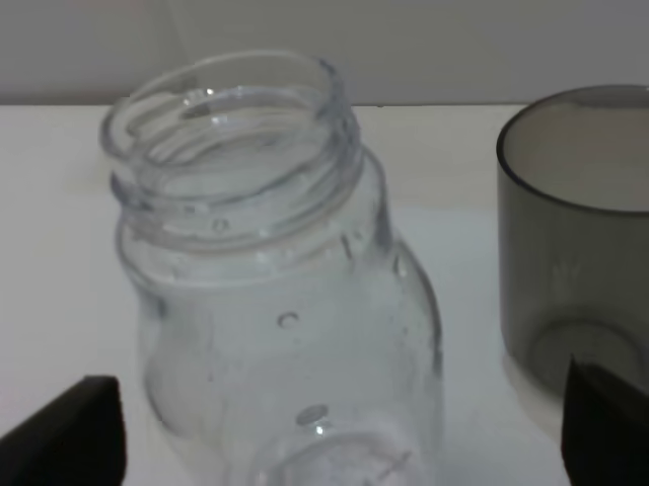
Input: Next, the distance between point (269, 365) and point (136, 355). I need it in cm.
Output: approximately 6.7 centimetres
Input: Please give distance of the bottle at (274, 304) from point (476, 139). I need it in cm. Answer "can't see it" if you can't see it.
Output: approximately 18.1 centimetres
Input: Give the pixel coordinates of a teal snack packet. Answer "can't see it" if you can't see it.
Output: can't see it
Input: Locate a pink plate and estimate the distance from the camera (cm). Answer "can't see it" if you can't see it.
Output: can't see it
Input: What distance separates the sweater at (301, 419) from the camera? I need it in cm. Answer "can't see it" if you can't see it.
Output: can't see it
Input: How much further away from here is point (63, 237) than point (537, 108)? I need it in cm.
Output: approximately 15.8 centimetres
